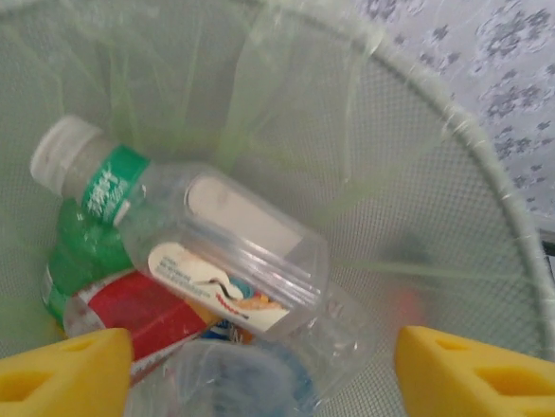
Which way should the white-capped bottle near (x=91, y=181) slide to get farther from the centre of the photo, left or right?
Left.
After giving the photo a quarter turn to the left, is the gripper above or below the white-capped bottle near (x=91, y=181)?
Above.
